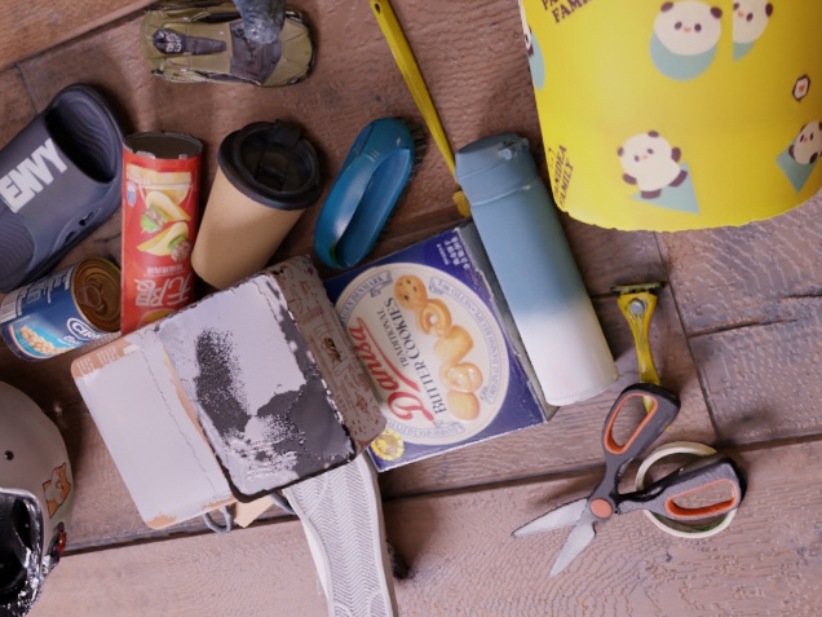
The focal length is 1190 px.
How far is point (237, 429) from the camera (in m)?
1.125
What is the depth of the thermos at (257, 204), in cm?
101.8
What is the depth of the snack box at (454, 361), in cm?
102.4
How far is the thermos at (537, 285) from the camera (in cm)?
94.6
